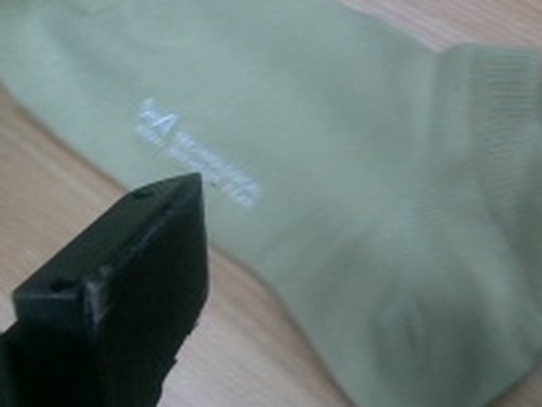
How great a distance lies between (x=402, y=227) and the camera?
15.4 cm

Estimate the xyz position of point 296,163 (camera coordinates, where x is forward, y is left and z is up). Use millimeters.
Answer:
(167, -8, 12)

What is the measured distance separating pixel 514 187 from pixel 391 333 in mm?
51

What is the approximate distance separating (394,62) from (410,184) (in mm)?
39

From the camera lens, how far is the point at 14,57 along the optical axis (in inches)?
8.00

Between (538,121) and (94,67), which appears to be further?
(94,67)

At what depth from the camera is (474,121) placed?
0.517ft

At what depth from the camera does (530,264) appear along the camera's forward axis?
0.467 feet

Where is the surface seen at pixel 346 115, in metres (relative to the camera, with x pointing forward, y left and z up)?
(0.168, -0.023, 0.026)

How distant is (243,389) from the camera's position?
0.499 feet

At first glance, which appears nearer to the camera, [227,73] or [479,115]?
[479,115]

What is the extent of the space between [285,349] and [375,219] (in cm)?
4.2

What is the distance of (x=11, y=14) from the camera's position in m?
0.209

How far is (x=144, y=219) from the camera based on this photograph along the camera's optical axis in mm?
82

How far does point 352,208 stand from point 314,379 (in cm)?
4.6

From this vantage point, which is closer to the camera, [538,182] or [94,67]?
[538,182]

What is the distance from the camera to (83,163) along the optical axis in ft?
0.606

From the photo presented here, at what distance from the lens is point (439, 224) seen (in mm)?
152

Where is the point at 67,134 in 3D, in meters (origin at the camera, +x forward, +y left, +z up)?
(0.189, 0.061, 0.021)

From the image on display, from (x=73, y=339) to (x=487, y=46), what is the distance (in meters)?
0.142
